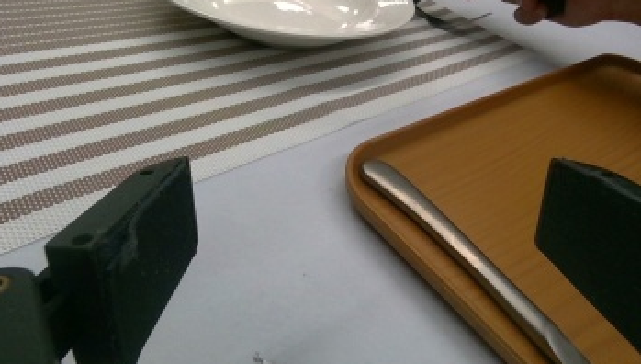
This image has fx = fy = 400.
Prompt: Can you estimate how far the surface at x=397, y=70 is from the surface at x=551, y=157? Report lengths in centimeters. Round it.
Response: Approx. 13 centimeters

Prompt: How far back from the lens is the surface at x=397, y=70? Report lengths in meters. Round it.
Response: Approx. 0.31 meters

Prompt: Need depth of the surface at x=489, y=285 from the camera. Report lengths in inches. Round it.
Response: Approx. 6 inches

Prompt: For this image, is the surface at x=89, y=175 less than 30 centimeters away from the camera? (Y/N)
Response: Y

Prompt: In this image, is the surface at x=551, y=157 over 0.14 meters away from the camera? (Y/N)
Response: Y

